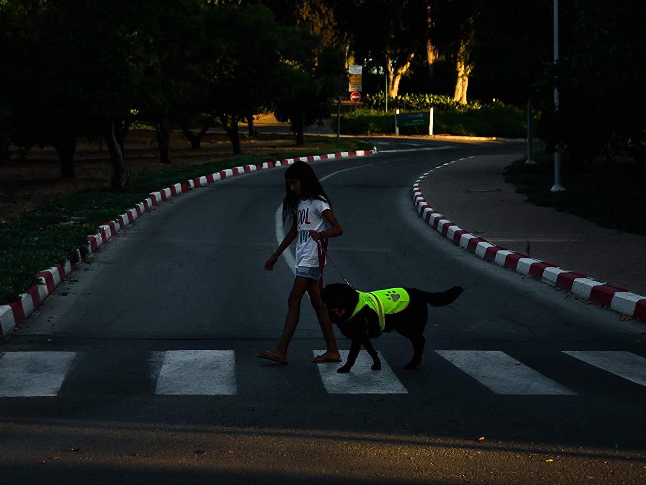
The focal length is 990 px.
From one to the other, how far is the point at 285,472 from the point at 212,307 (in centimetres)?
578

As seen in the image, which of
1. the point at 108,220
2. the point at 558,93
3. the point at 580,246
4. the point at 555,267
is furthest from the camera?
the point at 558,93

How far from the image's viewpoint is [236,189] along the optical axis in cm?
2764

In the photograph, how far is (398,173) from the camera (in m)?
33.2

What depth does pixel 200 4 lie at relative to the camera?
114 ft

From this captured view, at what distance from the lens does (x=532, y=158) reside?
1372 inches

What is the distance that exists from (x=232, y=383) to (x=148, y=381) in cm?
63

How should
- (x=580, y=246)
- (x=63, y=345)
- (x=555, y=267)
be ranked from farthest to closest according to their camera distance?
(x=580, y=246), (x=555, y=267), (x=63, y=345)

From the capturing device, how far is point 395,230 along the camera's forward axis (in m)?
18.7

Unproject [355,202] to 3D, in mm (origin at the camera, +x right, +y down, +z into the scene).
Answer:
(786, -957, 23876)

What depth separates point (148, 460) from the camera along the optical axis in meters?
5.21

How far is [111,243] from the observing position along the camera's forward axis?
16.9 meters

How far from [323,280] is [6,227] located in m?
6.95

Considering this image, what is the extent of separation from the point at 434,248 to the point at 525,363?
321 inches

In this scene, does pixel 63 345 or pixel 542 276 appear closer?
pixel 63 345

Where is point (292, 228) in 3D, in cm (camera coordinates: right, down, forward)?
(-25, -12, 817)

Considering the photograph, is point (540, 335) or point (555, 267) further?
point (555, 267)

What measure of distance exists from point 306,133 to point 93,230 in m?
41.3

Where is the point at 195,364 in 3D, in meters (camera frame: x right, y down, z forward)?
(-1.02, 0.98, 7.91)

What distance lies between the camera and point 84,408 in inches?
253

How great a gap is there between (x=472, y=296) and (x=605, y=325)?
200 centimetres

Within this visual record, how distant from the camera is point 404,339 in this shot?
30.1ft

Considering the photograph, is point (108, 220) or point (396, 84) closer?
point (108, 220)
